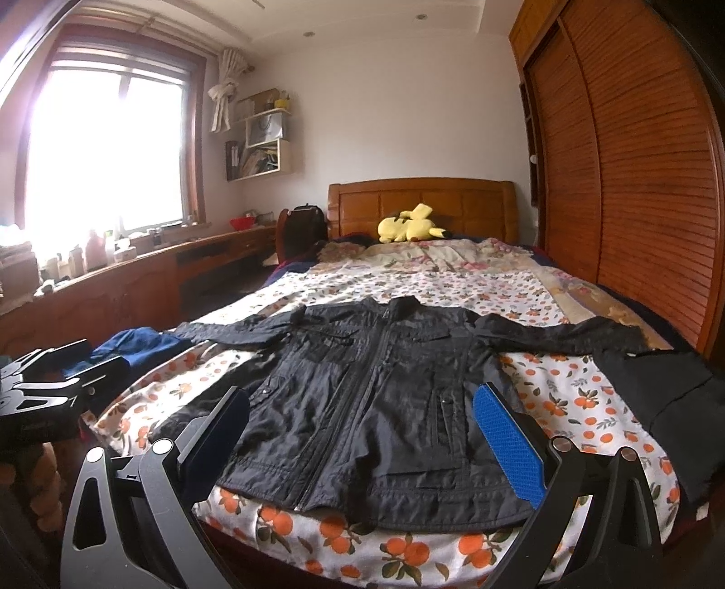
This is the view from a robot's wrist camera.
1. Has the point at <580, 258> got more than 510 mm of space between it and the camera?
yes
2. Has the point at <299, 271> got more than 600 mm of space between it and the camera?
yes
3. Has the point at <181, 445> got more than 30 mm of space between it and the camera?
yes
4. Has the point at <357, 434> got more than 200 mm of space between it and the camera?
yes
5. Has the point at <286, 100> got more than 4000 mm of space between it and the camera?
no
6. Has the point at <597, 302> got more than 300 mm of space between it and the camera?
yes
